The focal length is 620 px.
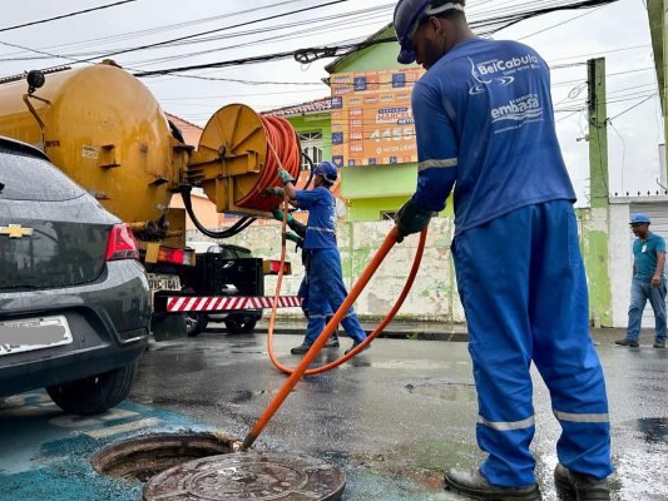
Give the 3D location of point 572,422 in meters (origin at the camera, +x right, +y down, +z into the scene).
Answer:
(0.90, 0.65, 2.35)

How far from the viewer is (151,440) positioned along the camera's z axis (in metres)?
3.19

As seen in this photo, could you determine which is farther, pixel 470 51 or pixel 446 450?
pixel 446 450

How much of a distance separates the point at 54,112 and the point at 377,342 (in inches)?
203

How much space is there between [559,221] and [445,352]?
16.9ft

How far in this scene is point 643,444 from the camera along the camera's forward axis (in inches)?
128

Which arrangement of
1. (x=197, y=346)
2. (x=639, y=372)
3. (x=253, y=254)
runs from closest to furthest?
(x=639, y=372)
(x=197, y=346)
(x=253, y=254)

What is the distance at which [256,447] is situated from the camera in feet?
10.3

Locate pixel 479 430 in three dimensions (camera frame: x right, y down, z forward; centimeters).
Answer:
(57, 71, 244)

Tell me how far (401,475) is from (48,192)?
2.17 metres

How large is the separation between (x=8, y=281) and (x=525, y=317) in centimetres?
218

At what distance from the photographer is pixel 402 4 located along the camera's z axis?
2679mm

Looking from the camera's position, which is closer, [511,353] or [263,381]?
[511,353]

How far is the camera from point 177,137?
659 cm

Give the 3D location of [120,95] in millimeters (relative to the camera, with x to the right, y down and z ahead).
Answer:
(-2004, -1456, 5842)

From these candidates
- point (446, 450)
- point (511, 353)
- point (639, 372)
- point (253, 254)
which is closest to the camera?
point (511, 353)

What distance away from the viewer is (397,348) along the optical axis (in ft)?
25.6

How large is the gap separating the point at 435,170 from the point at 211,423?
2057 mm

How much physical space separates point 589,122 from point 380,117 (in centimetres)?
904

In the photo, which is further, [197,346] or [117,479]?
[197,346]

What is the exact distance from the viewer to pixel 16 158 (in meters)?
3.12

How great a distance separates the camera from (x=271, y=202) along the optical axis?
682cm

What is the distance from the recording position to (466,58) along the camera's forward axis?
98.2 inches
